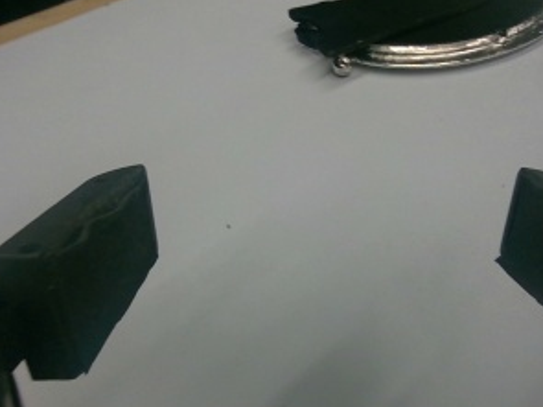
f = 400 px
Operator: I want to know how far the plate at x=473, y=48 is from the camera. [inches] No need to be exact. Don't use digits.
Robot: ten inches
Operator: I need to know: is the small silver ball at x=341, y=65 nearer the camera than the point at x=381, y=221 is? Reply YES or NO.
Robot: NO
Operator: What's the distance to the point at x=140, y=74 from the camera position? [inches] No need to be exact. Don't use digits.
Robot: eleven inches
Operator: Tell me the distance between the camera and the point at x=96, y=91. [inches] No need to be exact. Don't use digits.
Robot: eleven inches
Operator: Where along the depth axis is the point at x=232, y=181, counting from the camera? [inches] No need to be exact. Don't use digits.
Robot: eight inches
